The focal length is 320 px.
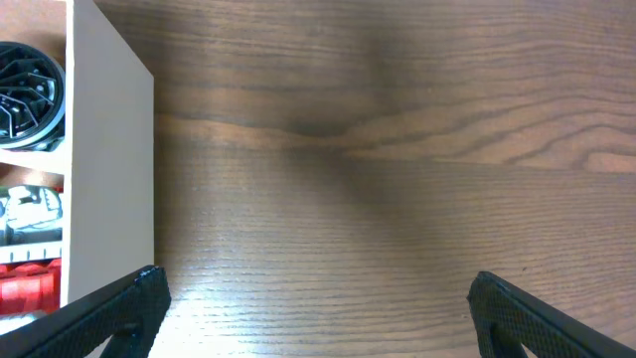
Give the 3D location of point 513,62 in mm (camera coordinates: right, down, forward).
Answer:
(179, -104, 289)

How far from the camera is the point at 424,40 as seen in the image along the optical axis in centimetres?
27.7

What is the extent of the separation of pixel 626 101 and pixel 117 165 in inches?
16.77

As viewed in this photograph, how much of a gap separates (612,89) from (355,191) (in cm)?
27.3

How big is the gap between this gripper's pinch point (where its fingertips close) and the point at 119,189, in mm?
125

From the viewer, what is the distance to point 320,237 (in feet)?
0.794

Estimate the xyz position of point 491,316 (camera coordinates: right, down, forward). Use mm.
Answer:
(46, 36, 83)

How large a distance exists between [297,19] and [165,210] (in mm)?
180

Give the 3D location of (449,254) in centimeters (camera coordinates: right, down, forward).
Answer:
(10.7, 6.1, 25.7)

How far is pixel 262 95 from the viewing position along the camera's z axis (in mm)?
248

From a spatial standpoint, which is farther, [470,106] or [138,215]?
[470,106]

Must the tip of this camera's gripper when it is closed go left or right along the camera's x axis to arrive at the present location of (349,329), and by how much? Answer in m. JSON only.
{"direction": "right", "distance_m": 0.025}

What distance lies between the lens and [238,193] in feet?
0.775

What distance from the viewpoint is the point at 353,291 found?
0.241m

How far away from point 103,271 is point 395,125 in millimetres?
216

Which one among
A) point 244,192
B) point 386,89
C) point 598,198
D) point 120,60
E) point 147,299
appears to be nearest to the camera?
point 147,299

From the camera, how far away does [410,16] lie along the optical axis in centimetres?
27.7

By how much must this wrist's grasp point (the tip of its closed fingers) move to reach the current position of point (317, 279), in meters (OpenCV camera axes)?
(0.002, 0.041, 0.143)

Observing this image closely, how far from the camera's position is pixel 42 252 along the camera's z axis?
0.157 meters

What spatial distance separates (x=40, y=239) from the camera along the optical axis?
16.2 centimetres

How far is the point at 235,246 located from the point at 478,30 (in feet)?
0.913

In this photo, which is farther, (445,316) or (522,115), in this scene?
(522,115)

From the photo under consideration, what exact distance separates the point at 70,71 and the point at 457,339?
29.5cm

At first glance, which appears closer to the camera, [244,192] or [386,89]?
[244,192]

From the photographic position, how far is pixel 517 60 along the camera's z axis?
28.9cm

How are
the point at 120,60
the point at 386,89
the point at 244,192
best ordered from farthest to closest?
1. the point at 386,89
2. the point at 244,192
3. the point at 120,60

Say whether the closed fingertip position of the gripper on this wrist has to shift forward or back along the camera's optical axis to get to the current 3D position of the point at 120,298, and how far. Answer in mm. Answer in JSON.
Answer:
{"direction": "back", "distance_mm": 20}
